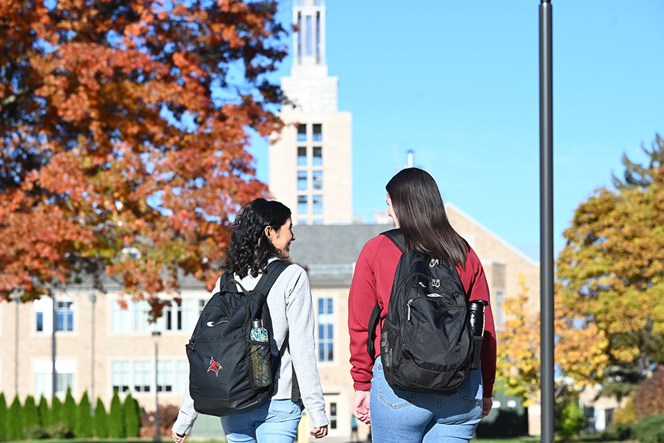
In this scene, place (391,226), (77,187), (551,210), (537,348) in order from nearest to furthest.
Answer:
(551,210) → (77,187) → (537,348) → (391,226)

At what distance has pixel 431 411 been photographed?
11.9 feet

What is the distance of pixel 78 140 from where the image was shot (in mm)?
12578

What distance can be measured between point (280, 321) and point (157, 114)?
29.9ft

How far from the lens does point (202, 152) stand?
1279 cm

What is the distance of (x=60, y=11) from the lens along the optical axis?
12.8m

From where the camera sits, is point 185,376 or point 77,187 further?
point 185,376

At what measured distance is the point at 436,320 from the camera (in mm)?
3490

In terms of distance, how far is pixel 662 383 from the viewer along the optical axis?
27719mm

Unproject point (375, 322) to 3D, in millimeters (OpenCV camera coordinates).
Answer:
(179, 420, 3824)

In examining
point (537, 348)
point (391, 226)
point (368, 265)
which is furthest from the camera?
point (391, 226)

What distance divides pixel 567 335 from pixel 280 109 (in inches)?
677

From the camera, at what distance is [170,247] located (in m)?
12.2

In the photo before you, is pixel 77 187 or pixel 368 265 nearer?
pixel 368 265

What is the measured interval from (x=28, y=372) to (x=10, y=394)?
4.68 feet

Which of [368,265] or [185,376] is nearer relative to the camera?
[368,265]

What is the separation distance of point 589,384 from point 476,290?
1045 inches

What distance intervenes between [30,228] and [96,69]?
219 cm

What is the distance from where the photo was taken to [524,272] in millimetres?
56844

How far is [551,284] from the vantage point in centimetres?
603

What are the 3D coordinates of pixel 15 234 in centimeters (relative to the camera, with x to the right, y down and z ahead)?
(-397, 17, 1159)

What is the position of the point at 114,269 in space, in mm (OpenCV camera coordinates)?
(-2913, 644, 12367)

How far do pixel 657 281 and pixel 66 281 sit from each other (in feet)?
81.9
